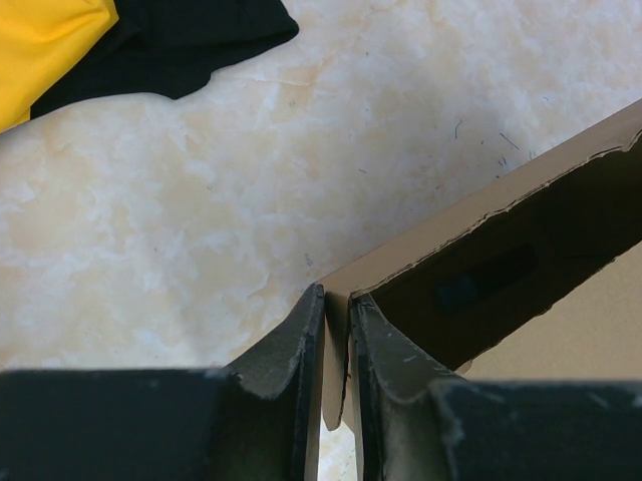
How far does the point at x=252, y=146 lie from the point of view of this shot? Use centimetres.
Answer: 36.0cm
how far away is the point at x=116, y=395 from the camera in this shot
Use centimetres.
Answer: 3.3cm
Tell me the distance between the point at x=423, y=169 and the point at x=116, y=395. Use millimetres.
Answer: 379mm
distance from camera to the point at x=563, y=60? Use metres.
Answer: 0.435m
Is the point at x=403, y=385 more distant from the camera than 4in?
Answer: nope
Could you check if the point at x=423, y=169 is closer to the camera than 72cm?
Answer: yep
